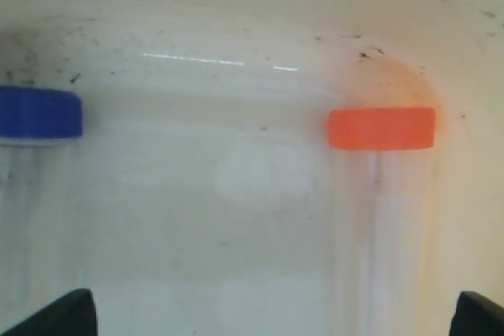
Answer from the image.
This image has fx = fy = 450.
Q1. With depth held fixed, what translation aligns the gripper with the orange-capped tube at (380, 126)?
A1. Translate 35 mm right and 42 mm up.

Q2. Sideways distance, fingertips to the blue-capped tube at (33, 115)?
A2. 71 mm left, more or less.

Q3. Approach-axis distance from fingertips to the blue-capped tube at (33, 115), please.
A3. 32 mm in the pointing direction.

Q4. What's the depth of the orange-capped tube at (380, 126) in this frame?
A4. The depth is 152 mm.

